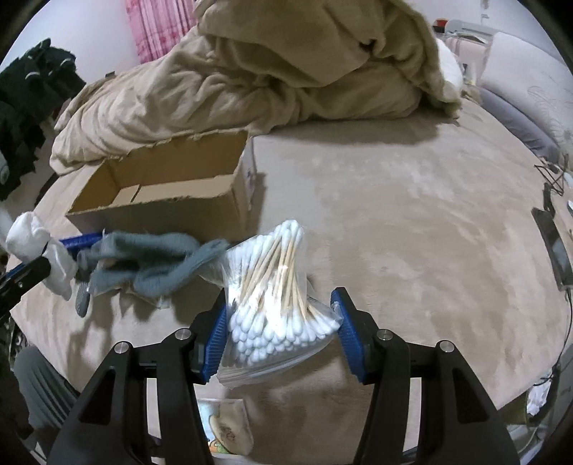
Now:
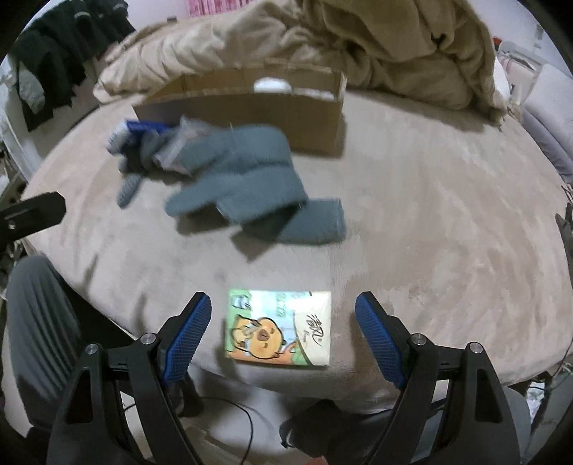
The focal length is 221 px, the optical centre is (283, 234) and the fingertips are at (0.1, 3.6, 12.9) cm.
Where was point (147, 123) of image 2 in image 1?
[78, 240]
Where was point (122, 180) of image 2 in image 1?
[76, 287]
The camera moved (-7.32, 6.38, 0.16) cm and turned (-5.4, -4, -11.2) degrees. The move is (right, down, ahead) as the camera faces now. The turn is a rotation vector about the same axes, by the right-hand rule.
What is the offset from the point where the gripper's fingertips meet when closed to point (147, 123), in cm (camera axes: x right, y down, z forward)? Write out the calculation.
Match in image 1: (78, 240)
Lens distortion: too large to triangulate
Estimated depth ≈ 18.4 cm
Right of the camera ≈ -14.8 cm
Down from the camera ≈ -12.0 cm
From the fingertips = (right, down, depth) - fingertips = (-14.8, -12.0, 18.4) - (0.1, 3.6, 12.9) = (-14.9, -15.6, 5.5) cm
Between the fingers? no
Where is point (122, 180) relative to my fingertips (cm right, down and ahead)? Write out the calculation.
Match in image 1: (76, 287)
Lens distortion: too large to triangulate
Estimated depth ≈ 21.6 cm
Right of the camera ≈ -20.0 cm
Down from the camera ≈ -6.8 cm
From the fingertips = (right, down, depth) - fingertips = (-20.0, -6.8, 21.6) - (0.1, 3.6, 12.9) = (-20.1, -10.4, 8.7) cm
Between the fingers? no
